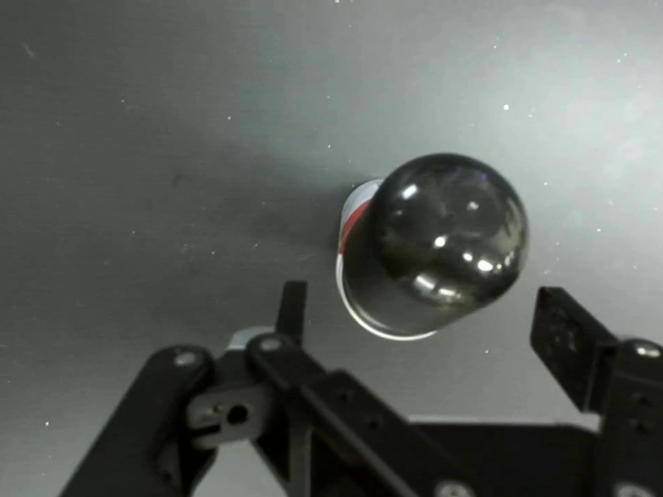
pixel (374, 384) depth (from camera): 359 millimeters
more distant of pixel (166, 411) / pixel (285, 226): pixel (285, 226)
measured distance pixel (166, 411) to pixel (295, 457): 27 millimeters
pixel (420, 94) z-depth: 316 millimeters
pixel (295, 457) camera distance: 101 millimeters
